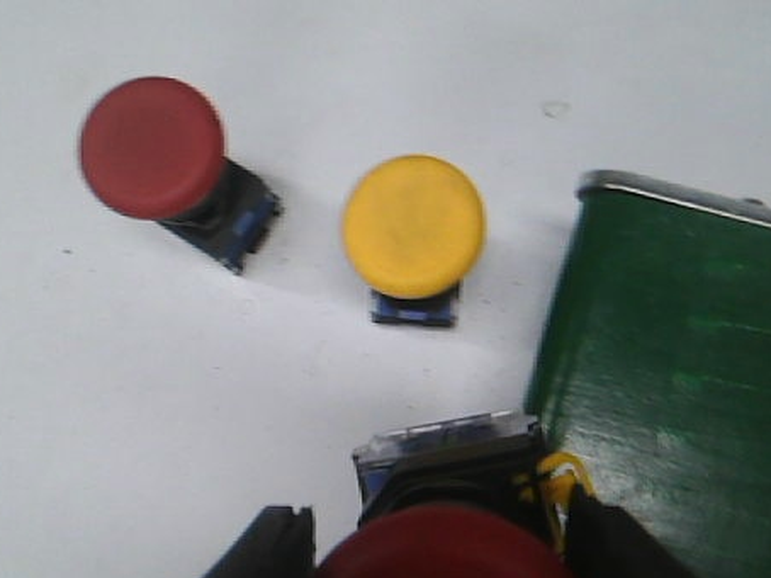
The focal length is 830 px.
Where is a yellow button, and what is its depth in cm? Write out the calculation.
Pixel: (415, 213)
Endpoints: (414, 155), (414, 298)
Apparent size = 298 - 155 = 143 px
Physical size ≈ 3.8 cm
Depth = focal length × physical size / apparent size = 830 × 3.8 / 143 = 22.1 cm
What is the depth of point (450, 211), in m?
0.217
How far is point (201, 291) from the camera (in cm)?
29.0
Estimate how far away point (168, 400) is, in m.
0.287
